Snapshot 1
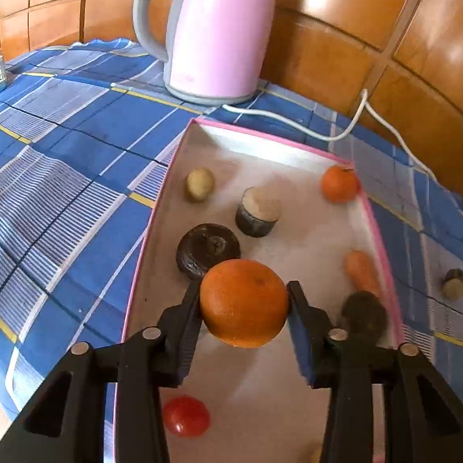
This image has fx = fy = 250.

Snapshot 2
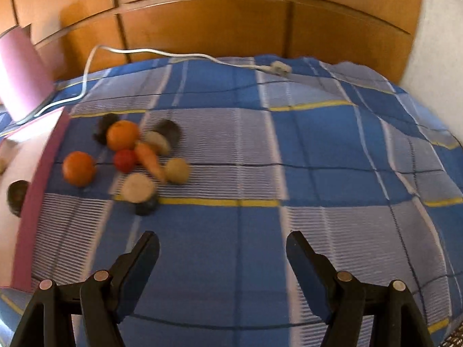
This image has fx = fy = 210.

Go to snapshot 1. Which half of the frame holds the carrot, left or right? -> right
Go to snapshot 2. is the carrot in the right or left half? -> left
